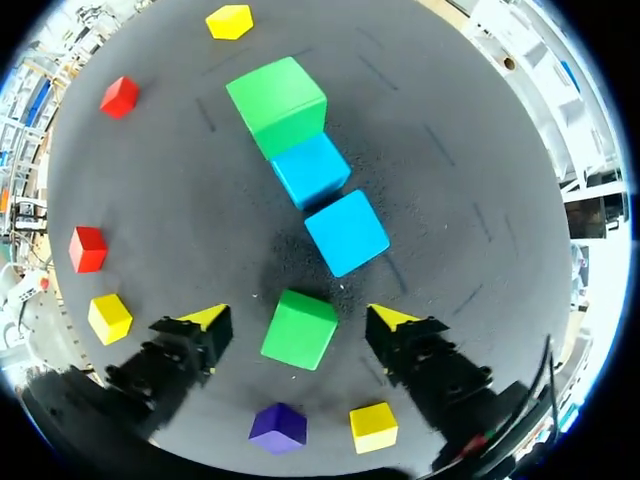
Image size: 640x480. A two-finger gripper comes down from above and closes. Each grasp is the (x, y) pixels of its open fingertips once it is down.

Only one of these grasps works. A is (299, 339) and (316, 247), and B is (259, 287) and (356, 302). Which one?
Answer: B

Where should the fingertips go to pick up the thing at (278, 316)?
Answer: [[258, 306], [342, 335]]

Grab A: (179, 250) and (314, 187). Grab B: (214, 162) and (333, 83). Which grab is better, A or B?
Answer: B

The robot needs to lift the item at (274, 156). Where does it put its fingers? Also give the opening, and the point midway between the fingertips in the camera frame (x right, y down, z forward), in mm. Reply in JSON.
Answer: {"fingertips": [[246, 172], [341, 120]], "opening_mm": 54, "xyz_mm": [-6, -42, 94]}

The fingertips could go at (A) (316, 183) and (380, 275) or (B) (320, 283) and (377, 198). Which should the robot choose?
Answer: B

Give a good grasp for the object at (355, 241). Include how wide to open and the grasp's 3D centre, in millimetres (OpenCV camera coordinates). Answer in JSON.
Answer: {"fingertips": [[299, 257], [382, 211]], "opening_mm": 53, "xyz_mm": [19, 0, 113]}

